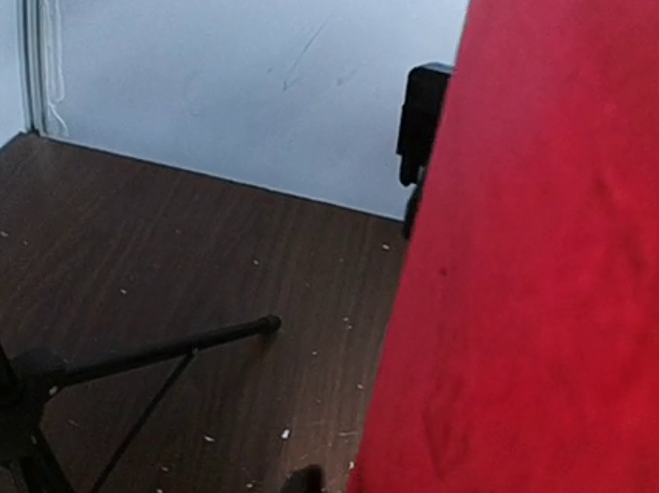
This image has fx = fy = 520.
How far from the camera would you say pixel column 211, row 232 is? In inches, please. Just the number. 25.0
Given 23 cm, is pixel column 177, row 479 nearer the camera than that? no
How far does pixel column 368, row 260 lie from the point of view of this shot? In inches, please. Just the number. 25.7
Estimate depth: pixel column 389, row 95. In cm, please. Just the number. 67.5
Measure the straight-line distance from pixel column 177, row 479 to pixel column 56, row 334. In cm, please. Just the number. 19.5
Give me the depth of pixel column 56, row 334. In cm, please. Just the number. 47.1
